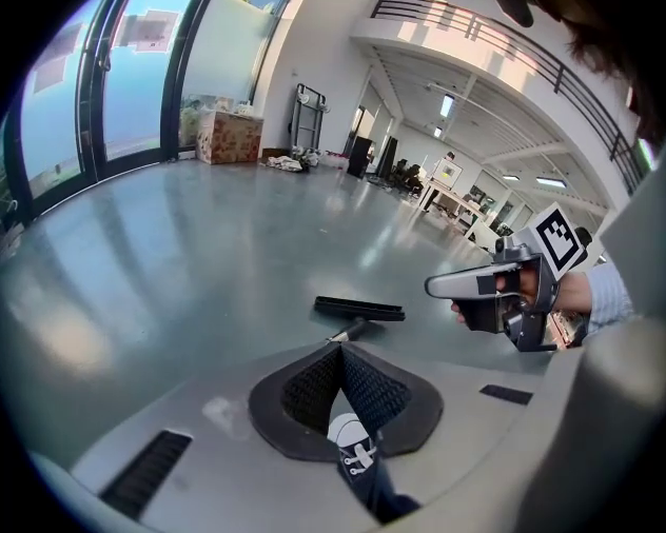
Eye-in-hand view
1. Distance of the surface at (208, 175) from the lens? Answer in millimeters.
about 967 mm
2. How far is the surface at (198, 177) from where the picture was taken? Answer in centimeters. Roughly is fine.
about 90 cm
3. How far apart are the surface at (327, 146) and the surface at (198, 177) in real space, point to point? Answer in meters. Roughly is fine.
about 2.69 m
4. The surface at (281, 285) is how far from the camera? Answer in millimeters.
about 476 mm
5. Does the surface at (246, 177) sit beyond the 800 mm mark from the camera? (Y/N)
Y
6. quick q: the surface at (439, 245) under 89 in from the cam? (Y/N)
Y
